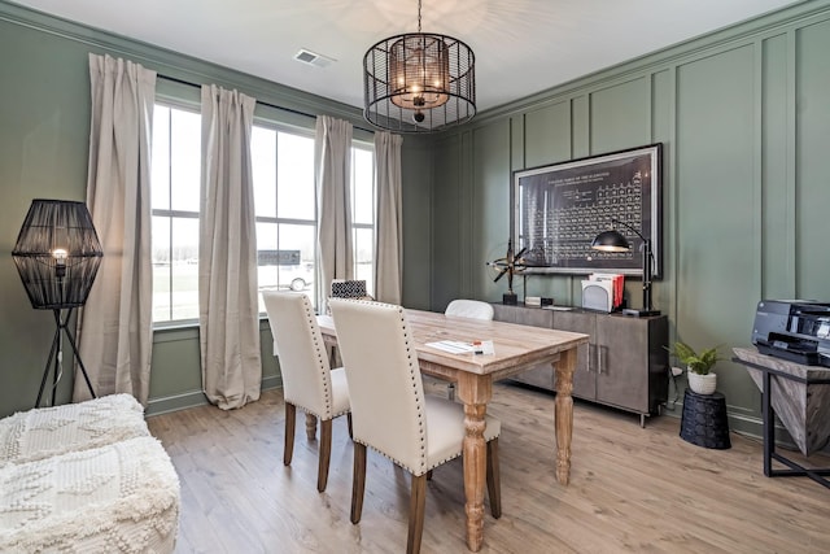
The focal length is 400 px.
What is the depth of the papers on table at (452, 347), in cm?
189.2
